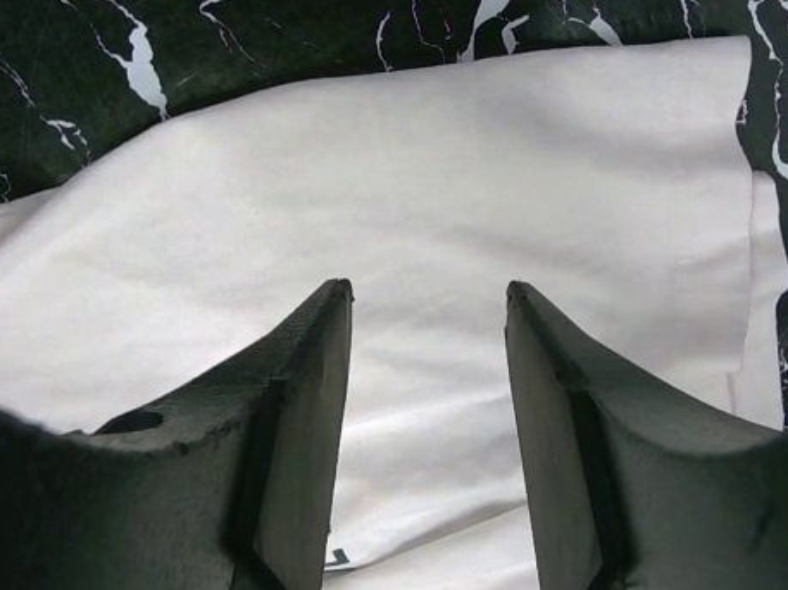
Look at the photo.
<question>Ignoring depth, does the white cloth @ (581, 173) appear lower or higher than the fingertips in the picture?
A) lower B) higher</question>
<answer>B) higher</answer>
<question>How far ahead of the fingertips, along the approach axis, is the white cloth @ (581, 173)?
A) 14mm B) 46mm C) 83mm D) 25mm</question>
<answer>C) 83mm</answer>
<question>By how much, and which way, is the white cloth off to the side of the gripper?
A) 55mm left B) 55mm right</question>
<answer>B) 55mm right</answer>
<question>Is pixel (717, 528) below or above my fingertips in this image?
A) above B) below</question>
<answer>B) below</answer>
